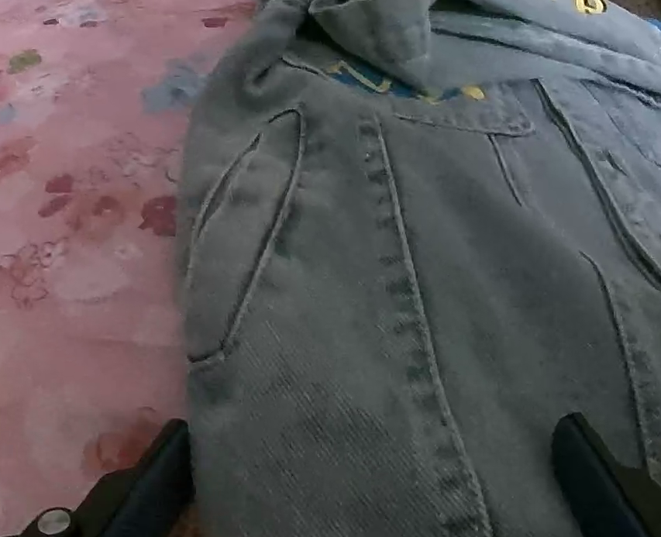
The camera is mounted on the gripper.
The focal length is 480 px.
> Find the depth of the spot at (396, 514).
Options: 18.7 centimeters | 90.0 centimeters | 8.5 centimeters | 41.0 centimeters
8.5 centimeters
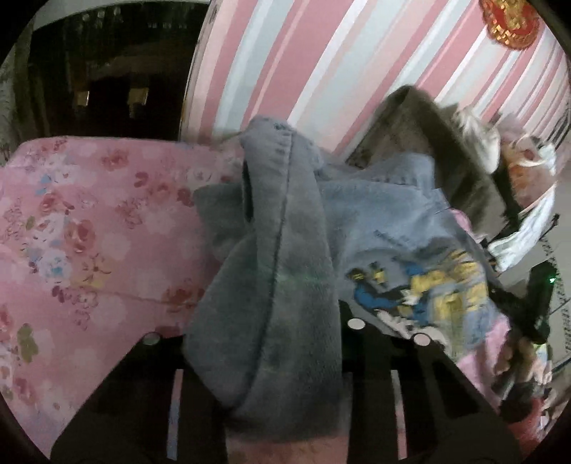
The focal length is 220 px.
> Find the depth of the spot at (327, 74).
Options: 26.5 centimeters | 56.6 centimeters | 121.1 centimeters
56.6 centimeters
